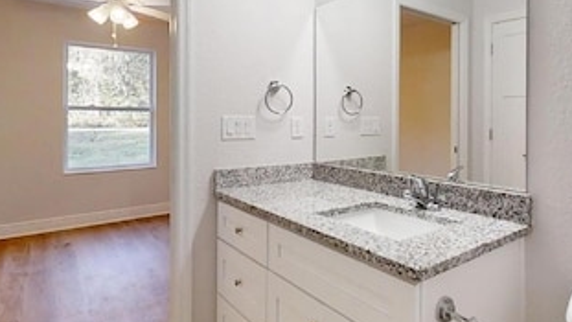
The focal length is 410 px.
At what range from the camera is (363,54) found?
1.95 meters

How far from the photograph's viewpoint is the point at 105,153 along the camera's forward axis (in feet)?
16.7

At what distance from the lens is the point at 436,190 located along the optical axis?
4.98 ft

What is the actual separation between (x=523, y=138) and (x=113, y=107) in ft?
15.2

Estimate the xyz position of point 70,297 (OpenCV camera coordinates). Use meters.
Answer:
(-1.25, 0.82, 3.08)

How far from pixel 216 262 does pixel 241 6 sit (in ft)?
3.97

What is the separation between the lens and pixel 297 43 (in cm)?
215

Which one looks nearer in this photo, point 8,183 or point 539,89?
point 539,89

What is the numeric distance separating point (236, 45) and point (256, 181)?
0.66 metres

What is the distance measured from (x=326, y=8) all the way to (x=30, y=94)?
3582mm

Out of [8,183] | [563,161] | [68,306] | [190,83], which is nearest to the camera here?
[563,161]

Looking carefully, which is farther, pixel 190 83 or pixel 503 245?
pixel 190 83

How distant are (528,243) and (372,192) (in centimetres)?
77

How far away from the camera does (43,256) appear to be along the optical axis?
3970mm

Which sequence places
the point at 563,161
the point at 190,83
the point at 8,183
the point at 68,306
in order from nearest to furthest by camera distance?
1. the point at 563,161
2. the point at 190,83
3. the point at 68,306
4. the point at 8,183

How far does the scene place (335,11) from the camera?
205cm

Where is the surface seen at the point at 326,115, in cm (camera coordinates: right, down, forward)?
(24, -25, 218)

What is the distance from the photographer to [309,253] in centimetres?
134

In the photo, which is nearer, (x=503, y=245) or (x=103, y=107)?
(x=503, y=245)

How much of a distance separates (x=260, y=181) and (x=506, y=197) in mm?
1211

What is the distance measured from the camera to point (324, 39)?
7.02 ft

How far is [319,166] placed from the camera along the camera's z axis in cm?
221

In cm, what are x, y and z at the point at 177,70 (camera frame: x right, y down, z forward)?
(-44, -41, 193)
